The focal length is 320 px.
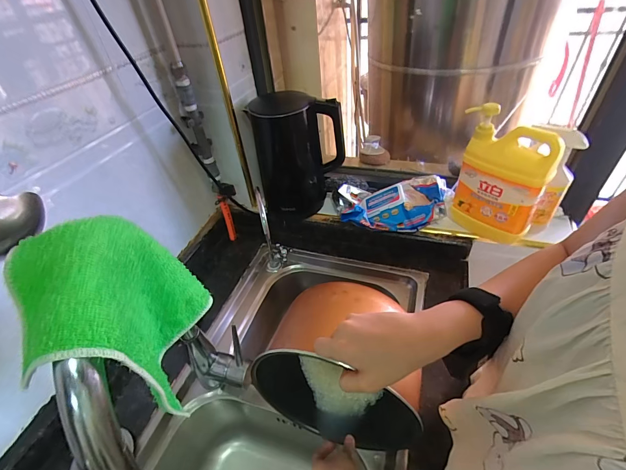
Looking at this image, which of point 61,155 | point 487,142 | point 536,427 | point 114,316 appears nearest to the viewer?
point 114,316

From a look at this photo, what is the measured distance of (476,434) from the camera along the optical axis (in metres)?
0.333

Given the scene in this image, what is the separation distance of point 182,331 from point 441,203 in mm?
562

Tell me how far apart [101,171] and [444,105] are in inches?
34.17

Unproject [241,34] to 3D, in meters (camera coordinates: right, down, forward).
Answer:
(-0.152, -0.426, 0.675)

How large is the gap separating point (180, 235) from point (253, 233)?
0.196 metres

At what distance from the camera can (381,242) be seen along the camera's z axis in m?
0.739

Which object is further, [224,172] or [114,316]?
[224,172]

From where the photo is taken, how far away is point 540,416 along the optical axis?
9.31 inches

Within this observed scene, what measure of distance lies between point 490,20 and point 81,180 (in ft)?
3.363

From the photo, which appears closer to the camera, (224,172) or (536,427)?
(536,427)

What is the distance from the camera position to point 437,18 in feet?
2.677

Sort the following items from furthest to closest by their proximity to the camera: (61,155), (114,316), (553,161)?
(553,161) > (61,155) > (114,316)

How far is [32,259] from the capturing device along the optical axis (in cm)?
20.6

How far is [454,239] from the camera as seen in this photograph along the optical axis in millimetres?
688

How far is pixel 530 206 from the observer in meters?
0.567

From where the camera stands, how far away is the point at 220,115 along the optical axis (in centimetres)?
68.8

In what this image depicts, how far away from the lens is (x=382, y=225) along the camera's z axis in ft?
2.306

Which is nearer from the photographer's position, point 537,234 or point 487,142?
point 487,142

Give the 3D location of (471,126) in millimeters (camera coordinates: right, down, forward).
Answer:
(449, -309, 901)

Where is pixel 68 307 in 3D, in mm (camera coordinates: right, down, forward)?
(-141, 42, 184)

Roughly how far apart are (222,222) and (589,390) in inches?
29.71

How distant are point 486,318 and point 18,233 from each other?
0.533 meters
